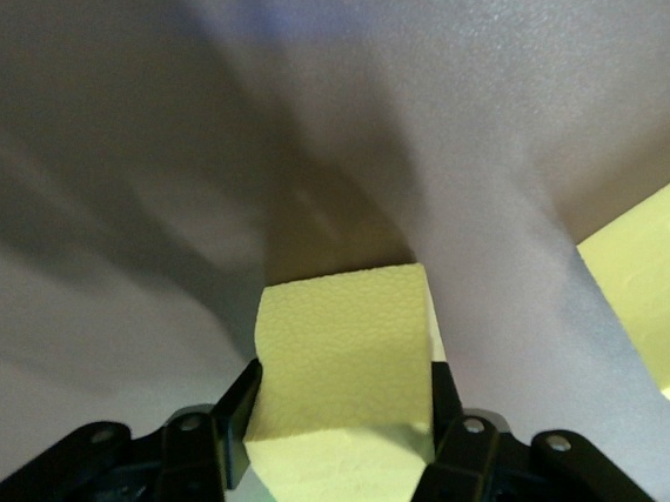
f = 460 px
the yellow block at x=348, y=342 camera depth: 0.135m
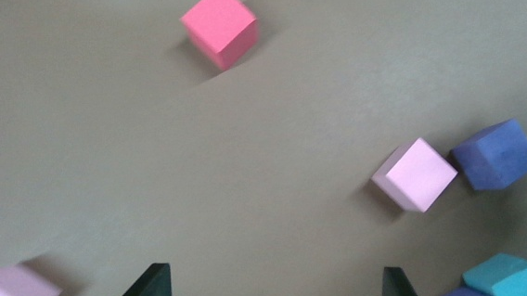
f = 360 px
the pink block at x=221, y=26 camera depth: 0.404m
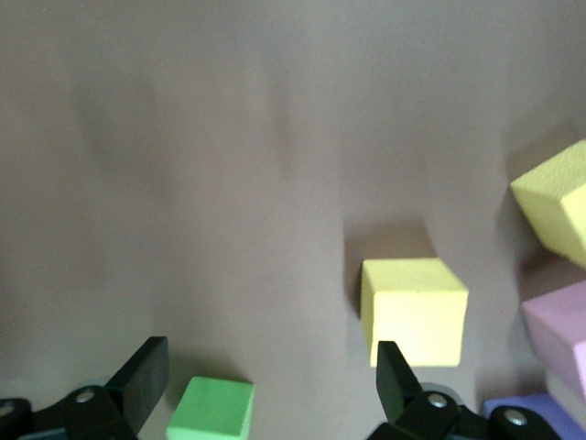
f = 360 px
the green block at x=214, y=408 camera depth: 0.297m
